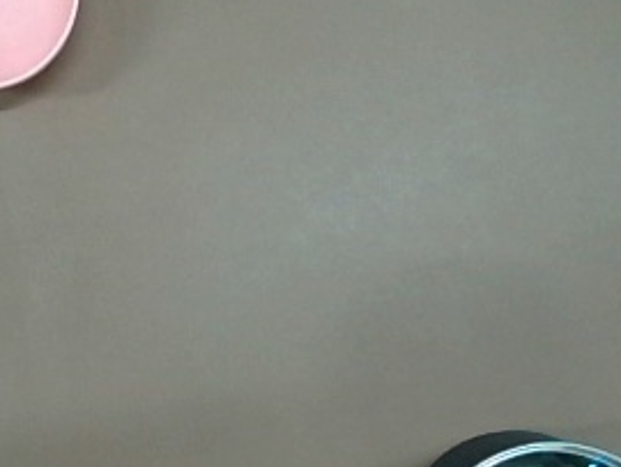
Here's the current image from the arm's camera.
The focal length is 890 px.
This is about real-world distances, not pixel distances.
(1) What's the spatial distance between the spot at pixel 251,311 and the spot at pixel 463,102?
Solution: about 20.7cm
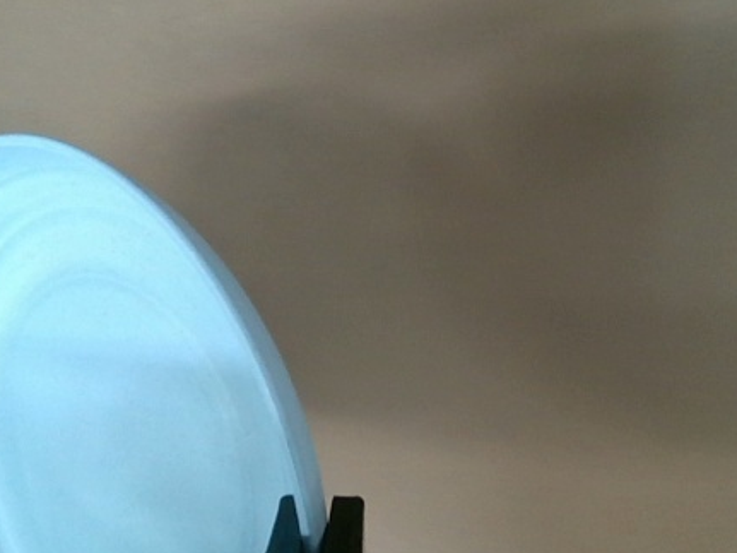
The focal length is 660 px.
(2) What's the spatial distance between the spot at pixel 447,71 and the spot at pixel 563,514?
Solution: about 25.9cm
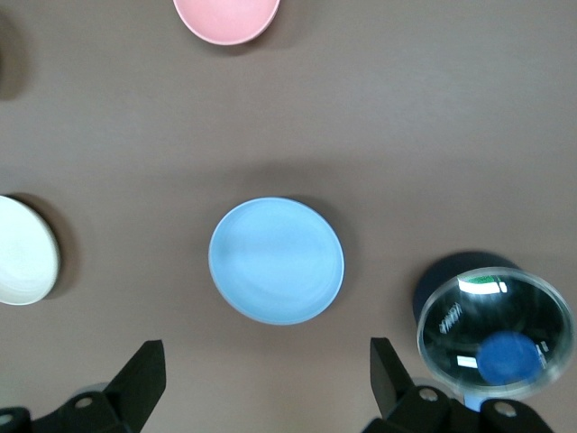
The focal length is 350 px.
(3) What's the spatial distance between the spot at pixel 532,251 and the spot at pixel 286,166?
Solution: about 34.2cm
